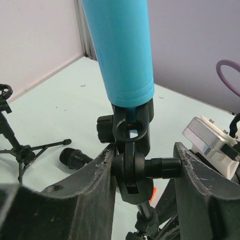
**Please report the distance between the lens and the spot at (156, 192). Report lengths in cm. No need to be exact.**
about 49 cm

**Find which of the spot at (16, 86) and the spot at (32, 161) lies farther from the camera.**
the spot at (16, 86)

**Depth to the spot at (92, 203), please. Report lengths in cm. No need to be exact.**
about 7 cm

**How far is the spot at (116, 180) from me, looking through this camera in cm? No need to be exact.**
about 11 cm

